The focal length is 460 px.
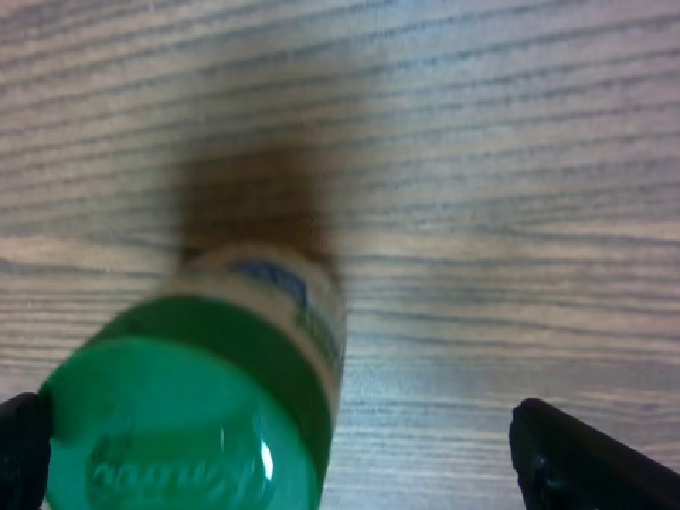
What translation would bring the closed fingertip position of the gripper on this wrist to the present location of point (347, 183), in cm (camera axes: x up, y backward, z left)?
(5.9, -6.6, -1.3)

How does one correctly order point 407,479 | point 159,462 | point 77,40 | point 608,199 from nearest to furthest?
1. point 159,462
2. point 77,40
3. point 608,199
4. point 407,479

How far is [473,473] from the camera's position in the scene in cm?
20.0

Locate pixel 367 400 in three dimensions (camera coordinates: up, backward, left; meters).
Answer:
(-0.059, -0.188, -0.011)

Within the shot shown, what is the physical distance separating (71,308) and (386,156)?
13.5cm

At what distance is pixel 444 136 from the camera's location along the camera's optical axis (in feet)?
0.514

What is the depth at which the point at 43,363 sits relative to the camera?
0.181 meters

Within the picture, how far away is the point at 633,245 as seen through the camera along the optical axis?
0.557ft

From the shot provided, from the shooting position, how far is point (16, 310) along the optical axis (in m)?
0.174

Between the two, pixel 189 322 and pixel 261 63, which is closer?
pixel 189 322

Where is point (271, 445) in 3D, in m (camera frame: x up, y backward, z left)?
(-0.036, -0.086, 0.013)

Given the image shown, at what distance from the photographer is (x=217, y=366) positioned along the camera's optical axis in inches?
3.37

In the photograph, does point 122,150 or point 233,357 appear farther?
point 122,150

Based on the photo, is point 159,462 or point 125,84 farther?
point 125,84

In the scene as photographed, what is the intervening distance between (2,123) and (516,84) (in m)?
0.177

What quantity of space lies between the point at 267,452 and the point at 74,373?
41mm

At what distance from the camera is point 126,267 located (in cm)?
16.9

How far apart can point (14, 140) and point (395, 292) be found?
0.490ft

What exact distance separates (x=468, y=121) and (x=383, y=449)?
135mm

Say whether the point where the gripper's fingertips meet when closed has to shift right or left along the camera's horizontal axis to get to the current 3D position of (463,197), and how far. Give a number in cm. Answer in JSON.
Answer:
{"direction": "right", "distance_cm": 5.2}

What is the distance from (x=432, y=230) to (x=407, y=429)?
0.085 meters

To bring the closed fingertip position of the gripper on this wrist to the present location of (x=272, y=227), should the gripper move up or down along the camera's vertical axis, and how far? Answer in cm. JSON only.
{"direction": "up", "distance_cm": 4.4}

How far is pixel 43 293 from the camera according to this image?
0.563ft

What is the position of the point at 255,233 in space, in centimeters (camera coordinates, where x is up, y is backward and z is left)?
(0.8, -16.5, 3.1)

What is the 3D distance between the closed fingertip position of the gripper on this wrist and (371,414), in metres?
0.103

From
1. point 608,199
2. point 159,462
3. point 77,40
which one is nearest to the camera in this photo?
point 159,462

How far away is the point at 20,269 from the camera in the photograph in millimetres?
168
